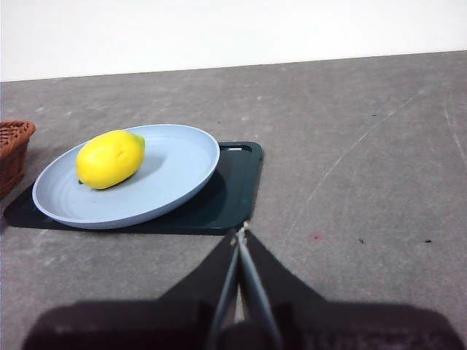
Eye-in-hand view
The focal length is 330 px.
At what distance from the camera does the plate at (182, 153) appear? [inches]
About 16.2 inches.
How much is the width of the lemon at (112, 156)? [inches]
About 2.2 inches.
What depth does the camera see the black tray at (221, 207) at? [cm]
About 32.8 centimeters.
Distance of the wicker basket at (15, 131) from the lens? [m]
About 0.408 meters.
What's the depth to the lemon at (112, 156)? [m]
About 0.342 meters.
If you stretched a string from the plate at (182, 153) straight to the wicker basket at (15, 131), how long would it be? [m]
About 0.207 meters.
